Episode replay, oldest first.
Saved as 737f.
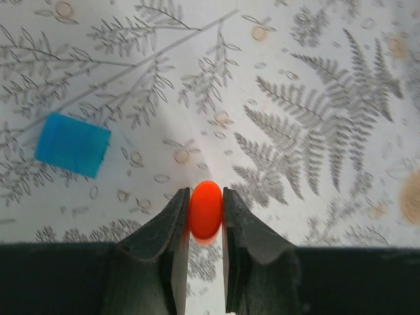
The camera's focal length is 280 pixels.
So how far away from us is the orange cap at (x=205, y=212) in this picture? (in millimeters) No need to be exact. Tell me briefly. Roughly 120 millimeters.
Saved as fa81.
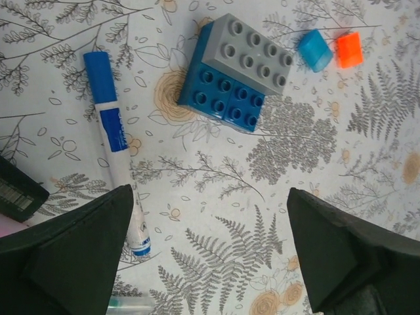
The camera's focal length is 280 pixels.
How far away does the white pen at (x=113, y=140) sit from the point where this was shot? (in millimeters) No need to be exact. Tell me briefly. Somewhere near 184 millimeters.
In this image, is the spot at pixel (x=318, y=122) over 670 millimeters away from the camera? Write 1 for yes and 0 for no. 0
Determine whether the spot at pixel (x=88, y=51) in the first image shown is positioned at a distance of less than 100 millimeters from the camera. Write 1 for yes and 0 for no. 0
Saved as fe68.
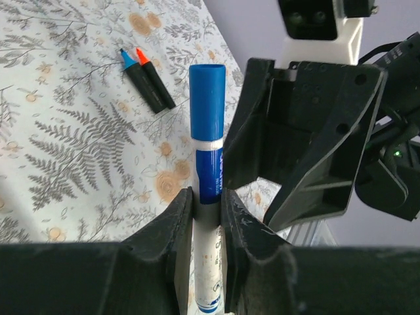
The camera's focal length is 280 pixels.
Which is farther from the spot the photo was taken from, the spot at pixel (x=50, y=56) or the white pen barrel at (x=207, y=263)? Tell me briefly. Probably the spot at pixel (x=50, y=56).
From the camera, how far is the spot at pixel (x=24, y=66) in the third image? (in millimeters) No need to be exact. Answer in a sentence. I'd estimate 295 millimeters.
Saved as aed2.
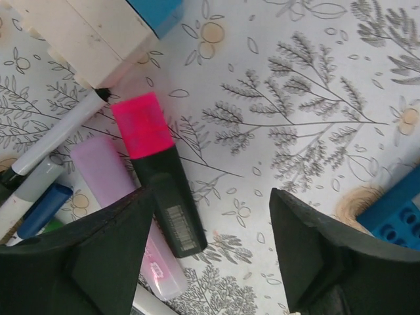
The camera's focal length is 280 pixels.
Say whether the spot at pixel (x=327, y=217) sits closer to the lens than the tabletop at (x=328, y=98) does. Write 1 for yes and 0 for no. 1
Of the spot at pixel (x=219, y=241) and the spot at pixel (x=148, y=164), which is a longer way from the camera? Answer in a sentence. That would be the spot at pixel (x=219, y=241).
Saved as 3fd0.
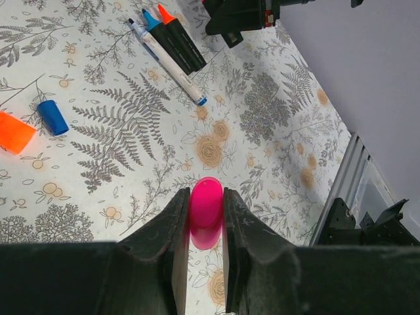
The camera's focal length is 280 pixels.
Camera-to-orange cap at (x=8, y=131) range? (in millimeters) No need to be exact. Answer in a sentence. I'd estimate 239 millimeters.
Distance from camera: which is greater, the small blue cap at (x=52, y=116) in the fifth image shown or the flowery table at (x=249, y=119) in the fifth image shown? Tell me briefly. The flowery table, by depth.
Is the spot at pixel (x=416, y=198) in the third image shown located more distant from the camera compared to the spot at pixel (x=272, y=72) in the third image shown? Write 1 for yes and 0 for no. 1
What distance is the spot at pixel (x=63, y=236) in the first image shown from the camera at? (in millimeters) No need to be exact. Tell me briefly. Approximately 158 millimeters.
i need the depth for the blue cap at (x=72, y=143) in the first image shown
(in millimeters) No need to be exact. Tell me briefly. 141 millimeters, roughly.
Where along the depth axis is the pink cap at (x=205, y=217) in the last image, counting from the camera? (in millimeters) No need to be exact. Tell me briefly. Roughly 121 millimeters.
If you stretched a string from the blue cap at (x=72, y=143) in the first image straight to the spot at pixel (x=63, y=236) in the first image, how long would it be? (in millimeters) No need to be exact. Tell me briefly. Somewhere around 55 millimeters.
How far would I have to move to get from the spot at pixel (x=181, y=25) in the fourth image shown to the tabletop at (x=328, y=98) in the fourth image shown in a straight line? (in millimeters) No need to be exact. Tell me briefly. About 98 millimeters, straight-line.
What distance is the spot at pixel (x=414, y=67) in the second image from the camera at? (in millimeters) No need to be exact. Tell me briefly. Approximately 361 millimeters.
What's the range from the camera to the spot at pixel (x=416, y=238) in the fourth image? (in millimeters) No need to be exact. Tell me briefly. Looks like 181 millimeters.
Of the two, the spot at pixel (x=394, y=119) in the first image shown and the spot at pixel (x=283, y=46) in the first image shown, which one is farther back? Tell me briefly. the spot at pixel (x=394, y=119) in the first image shown
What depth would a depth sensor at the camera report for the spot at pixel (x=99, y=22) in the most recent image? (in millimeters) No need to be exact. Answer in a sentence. That's 331 millimeters.
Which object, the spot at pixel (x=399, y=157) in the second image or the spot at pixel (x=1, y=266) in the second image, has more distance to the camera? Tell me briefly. Farther: the spot at pixel (x=399, y=157) in the second image
